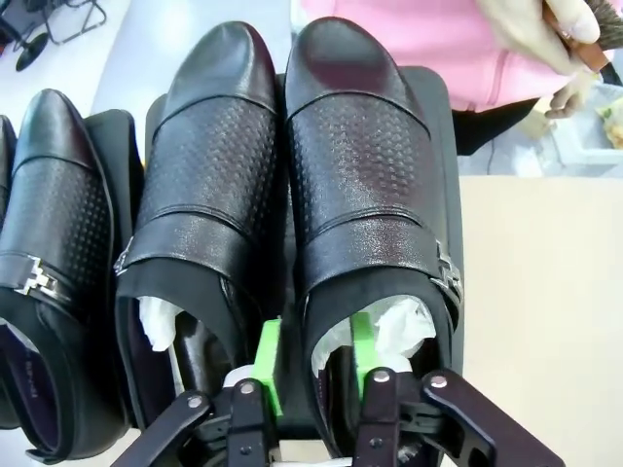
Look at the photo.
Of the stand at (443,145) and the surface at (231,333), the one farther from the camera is the stand at (443,145).
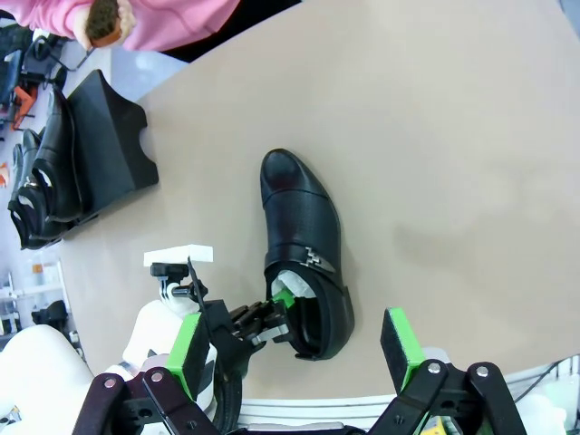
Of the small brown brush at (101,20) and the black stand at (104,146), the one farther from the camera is the black stand.
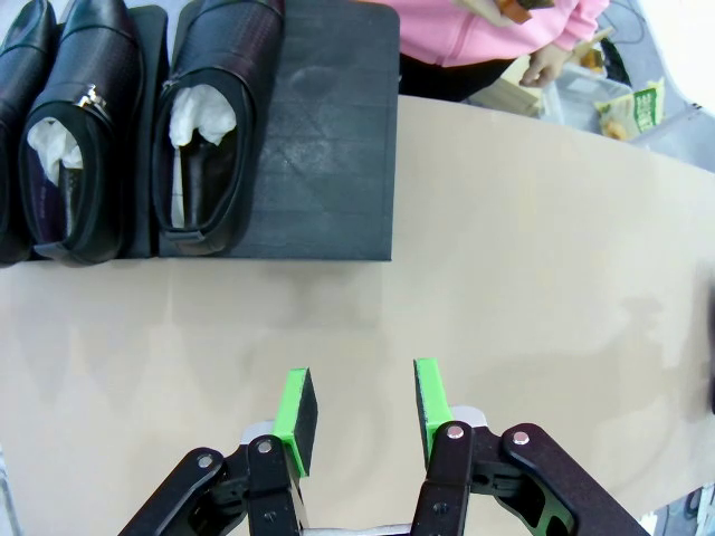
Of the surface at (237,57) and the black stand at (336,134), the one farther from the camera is the black stand at (336,134).
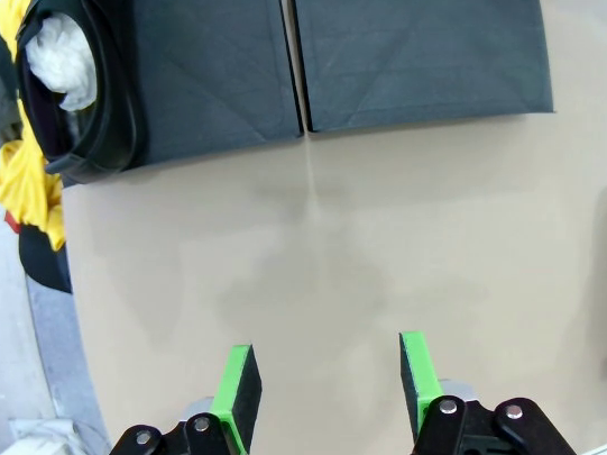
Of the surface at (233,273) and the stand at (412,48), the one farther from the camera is the surface at (233,273).
